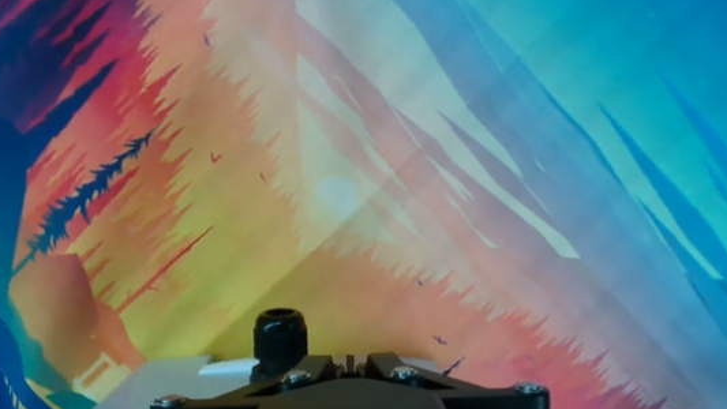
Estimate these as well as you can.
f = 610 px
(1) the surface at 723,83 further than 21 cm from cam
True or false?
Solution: true
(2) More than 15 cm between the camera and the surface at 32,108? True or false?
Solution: true
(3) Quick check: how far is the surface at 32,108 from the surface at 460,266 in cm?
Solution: 24.6
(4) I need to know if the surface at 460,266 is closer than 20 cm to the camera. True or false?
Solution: false
